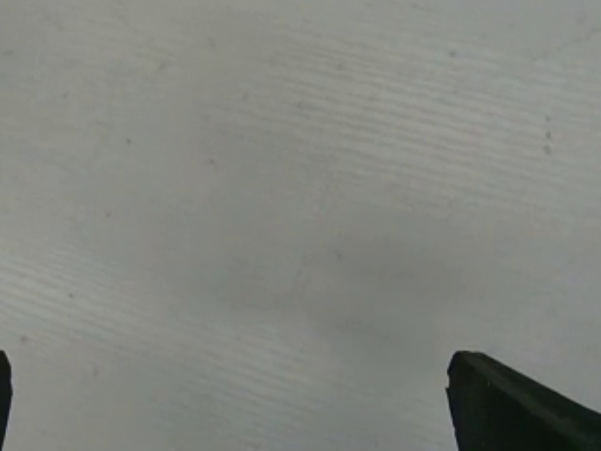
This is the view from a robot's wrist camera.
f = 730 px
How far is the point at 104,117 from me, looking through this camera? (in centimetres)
28.0

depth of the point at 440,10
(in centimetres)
26.8

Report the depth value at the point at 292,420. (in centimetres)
27.8

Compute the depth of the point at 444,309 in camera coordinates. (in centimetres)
27.2

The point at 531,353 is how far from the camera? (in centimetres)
26.9

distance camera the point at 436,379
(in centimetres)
27.3

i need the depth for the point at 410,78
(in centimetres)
27.0

